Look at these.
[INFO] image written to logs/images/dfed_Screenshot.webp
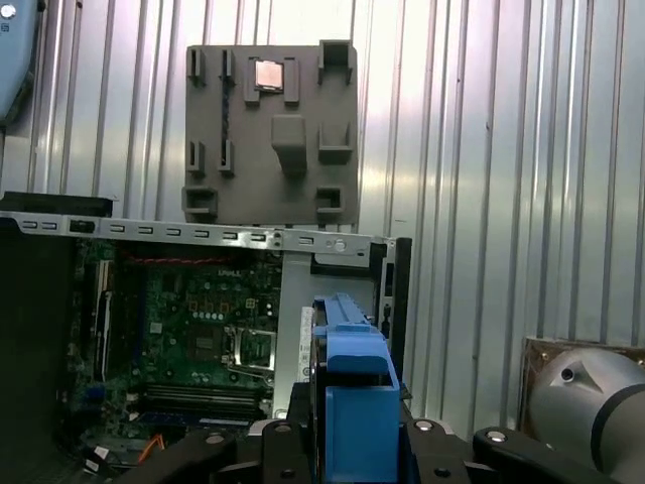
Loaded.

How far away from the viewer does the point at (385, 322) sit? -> 31.8 cm
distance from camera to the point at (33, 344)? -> 38.8 cm
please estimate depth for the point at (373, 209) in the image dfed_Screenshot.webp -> 49.1 cm
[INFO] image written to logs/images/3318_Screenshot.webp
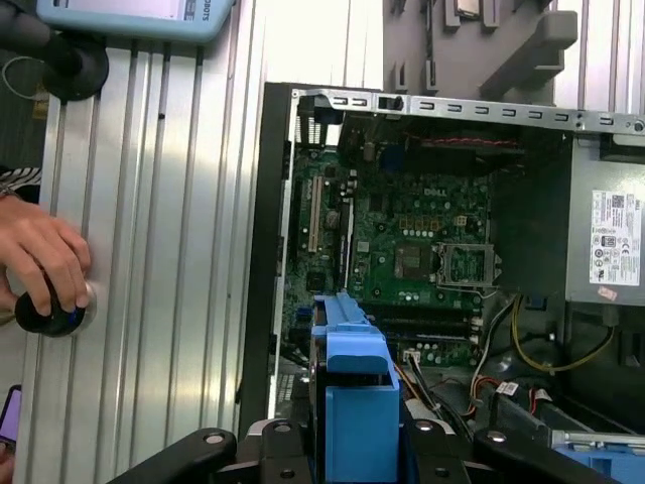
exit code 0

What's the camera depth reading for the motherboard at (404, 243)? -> 46.7 cm
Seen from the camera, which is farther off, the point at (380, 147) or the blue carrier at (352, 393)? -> The point at (380, 147)
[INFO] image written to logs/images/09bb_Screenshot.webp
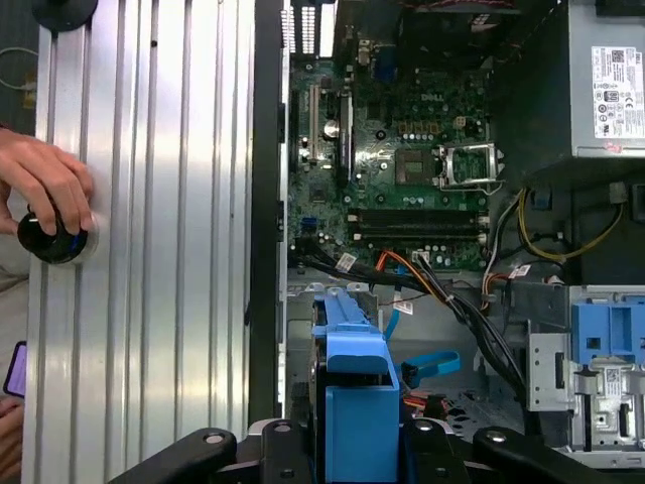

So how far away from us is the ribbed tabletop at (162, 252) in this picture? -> 47.2 cm
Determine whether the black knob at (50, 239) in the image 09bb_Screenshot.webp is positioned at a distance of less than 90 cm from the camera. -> Yes
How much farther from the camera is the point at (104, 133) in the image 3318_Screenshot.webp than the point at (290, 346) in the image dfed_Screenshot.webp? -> 15.8 cm
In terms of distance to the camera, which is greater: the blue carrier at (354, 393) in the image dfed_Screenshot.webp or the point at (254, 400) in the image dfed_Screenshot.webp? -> The point at (254, 400) in the image dfed_Screenshot.webp
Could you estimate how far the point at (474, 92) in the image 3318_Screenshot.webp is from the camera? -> 48.8 cm
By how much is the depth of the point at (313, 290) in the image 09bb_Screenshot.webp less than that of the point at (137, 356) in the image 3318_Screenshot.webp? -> 16.1 cm
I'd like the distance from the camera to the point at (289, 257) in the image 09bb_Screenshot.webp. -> 42.0 cm
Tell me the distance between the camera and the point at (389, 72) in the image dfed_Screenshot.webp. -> 49.7 cm
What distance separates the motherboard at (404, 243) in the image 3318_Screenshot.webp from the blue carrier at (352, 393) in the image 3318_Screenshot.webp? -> 36.5 cm
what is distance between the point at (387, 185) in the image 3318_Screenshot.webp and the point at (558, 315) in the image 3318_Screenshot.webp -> 26.0 cm
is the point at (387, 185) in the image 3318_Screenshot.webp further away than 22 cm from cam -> Yes
